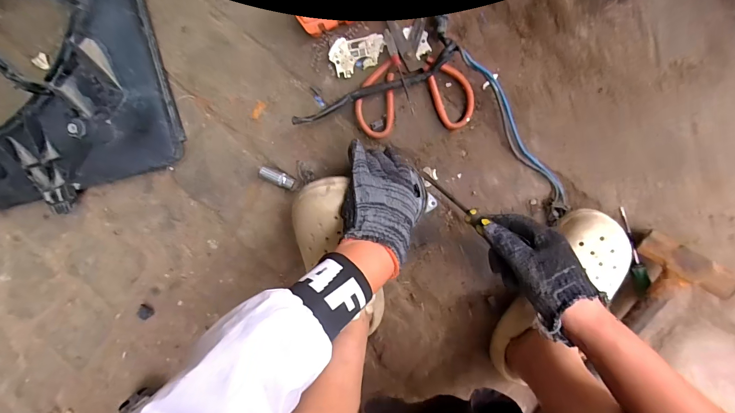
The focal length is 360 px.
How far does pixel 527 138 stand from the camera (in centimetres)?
48.8

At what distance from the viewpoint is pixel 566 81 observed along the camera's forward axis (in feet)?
1.560

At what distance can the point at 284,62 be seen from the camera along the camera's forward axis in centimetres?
50.7

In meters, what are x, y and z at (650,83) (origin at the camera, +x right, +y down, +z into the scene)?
(0.370, -0.161, 0.464)

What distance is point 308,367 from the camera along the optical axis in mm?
264

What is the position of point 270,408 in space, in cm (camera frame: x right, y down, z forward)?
(-6.6, 13.8, 24.2)

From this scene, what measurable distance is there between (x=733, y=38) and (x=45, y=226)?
1.011m

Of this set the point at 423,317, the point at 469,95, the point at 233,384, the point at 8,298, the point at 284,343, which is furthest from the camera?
the point at 8,298

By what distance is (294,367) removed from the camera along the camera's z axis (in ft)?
0.828

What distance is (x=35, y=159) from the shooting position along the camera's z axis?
0.507m

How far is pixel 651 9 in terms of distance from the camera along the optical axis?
44.9cm

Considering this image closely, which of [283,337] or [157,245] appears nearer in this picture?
[283,337]

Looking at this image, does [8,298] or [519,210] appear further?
[8,298]

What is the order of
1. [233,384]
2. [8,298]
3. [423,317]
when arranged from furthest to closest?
[8,298]
[423,317]
[233,384]

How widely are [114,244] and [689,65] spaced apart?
0.861 metres

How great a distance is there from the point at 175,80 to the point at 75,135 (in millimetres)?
146

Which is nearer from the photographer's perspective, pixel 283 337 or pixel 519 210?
pixel 283 337

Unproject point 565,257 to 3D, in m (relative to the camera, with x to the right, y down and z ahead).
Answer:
(0.183, 0.047, 0.328)

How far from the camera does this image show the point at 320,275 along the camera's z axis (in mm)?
306

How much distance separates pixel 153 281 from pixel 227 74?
1.146 ft

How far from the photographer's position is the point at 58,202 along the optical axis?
0.529 m

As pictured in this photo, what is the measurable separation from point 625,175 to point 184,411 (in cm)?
55.7

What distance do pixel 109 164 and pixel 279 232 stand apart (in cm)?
26.1
